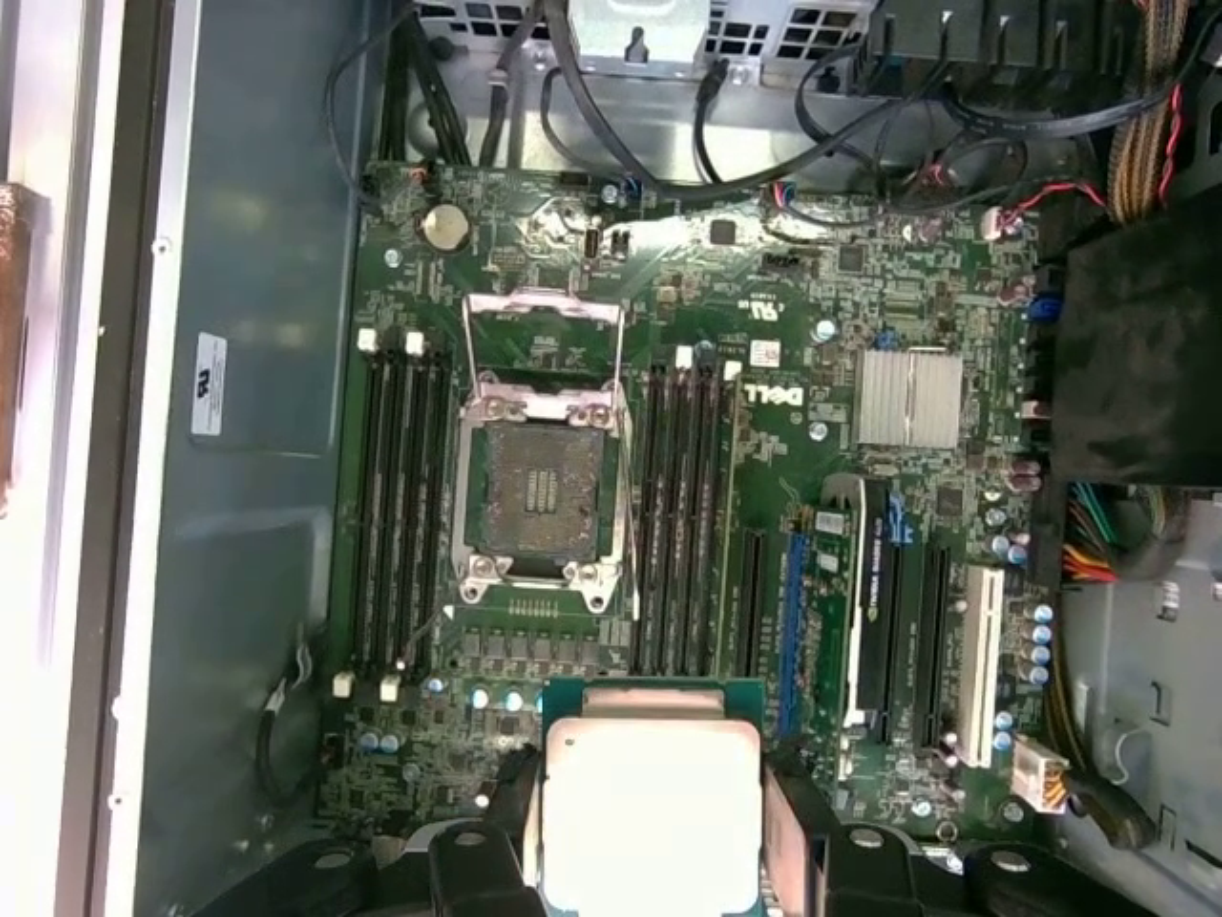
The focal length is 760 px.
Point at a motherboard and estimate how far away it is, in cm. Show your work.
Position in the image: (659, 440)
Endpoints: (340, 492), (1024, 534)
Apparent size = sqrt((1024 - 340)^2 + (534 - 492)^2) = 685 px
True size ≈ 30.2 cm
Depth = focal length * true size / apparent size = 760 * 30.2 / 685 = 33.5 cm
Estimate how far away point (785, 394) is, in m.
0.339
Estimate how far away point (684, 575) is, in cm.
33.5
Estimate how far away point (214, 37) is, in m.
0.216
